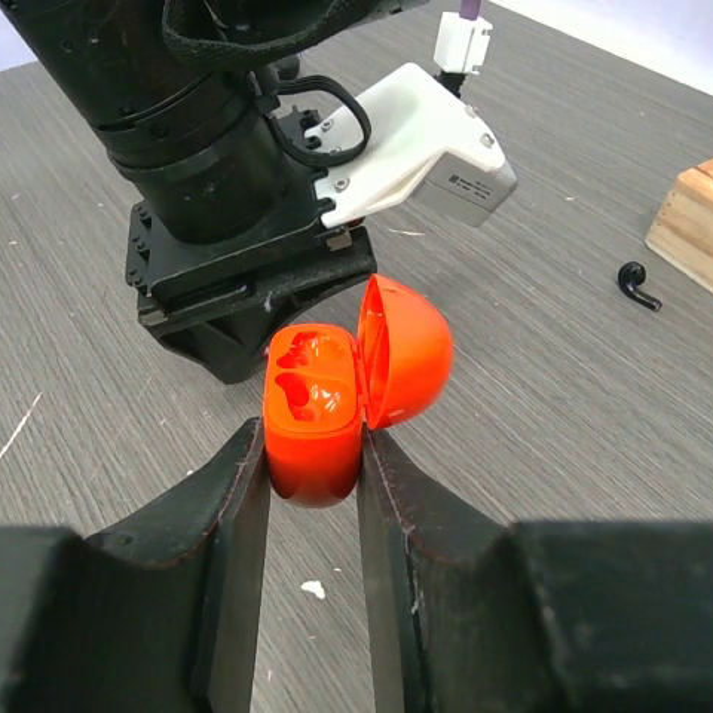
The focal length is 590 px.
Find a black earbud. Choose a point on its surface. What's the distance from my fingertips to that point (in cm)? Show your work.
Where the fingertips would meet: pixel (313, 433), depth ≈ 14.9 cm
Black earbud: pixel (632, 275), depth ≈ 34.4 cm
Forward = object depth - fingertip depth = 34.4 - 14.9 = 19.5 cm
Right of the fingertips ≈ 18.6 cm
Down from the fingertips ≈ -7.0 cm
Straight-line distance = sqrt(forward^2 + right^2 + down^2) = sqrt(19.5^2 + 18.6^2 + (-7.0)^2) = 27.8 cm
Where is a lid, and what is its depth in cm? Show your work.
Pixel: (404, 337)
Edge pixels: (405, 285), (405, 421)
Apparent span = 421 - 285 = 136 px
Actual span ≈ 2.9 cm
Depth = focal length * actual span / apparent span = 590 * 2.9 / 136 = 12.6 cm
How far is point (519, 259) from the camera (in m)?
0.370
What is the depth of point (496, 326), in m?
0.336
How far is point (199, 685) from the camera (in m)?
0.070
